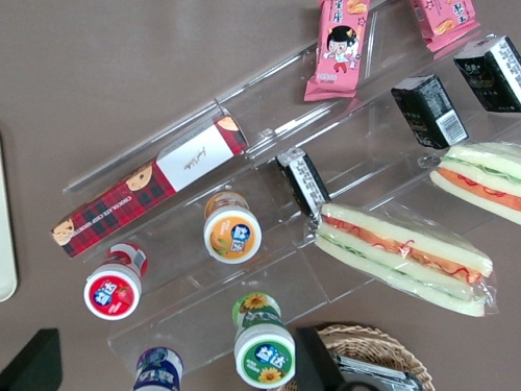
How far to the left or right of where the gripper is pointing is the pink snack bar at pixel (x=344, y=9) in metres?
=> 0.158 m right.
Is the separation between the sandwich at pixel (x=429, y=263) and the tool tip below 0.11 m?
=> No.
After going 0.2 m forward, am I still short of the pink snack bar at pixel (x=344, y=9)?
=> Yes.
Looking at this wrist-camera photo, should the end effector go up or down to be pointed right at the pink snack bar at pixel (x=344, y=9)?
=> Up.
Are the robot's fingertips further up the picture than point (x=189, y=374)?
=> Yes.
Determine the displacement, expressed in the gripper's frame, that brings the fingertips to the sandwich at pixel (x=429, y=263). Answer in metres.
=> 0.192 m right, 0.026 m down, 0.172 m forward.
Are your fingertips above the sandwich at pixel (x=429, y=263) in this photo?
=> No.
